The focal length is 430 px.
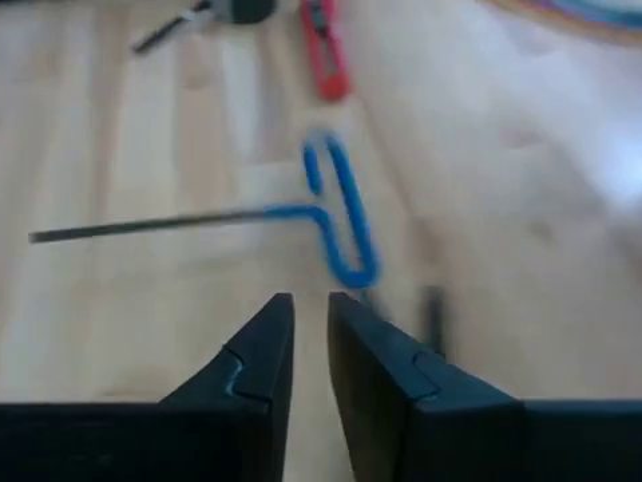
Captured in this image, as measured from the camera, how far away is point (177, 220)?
26.2 cm

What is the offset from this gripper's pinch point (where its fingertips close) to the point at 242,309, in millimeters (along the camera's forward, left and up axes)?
(119, 42, -18)

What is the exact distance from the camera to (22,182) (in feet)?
0.907

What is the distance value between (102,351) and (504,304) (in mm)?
209

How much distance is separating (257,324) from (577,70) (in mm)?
370

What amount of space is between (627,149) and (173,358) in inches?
12.29

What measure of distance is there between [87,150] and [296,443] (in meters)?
0.241

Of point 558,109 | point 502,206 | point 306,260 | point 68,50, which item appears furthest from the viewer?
point 68,50

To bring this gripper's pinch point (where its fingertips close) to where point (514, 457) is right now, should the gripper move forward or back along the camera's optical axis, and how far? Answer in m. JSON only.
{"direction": "back", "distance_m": 0.071}

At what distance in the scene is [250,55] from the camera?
362mm

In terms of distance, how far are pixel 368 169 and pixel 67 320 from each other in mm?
200

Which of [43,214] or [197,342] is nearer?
[197,342]

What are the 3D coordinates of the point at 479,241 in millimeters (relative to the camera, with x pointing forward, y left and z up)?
(257, -90, 0)

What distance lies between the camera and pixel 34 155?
11.48 inches

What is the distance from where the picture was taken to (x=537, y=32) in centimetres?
38.2

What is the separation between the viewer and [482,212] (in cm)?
27.0

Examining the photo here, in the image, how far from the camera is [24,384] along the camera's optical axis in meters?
0.201

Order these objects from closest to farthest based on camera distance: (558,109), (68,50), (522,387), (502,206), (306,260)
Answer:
1. (522,387)
2. (306,260)
3. (502,206)
4. (558,109)
5. (68,50)

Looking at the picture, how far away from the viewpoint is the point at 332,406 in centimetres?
20.2

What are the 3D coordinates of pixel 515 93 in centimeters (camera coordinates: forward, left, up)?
(33.4, -14.3, 11.0)

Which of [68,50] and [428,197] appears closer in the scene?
[428,197]

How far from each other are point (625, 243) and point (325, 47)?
0.831ft

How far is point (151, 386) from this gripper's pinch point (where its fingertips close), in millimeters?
136

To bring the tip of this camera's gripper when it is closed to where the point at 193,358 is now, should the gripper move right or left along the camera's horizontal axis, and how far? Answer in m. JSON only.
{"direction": "left", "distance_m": 0.065}

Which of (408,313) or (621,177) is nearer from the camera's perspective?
(408,313)

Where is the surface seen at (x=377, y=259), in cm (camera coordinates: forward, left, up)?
(24.8, -3.1, -1.0)

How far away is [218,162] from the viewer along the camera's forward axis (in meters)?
0.290
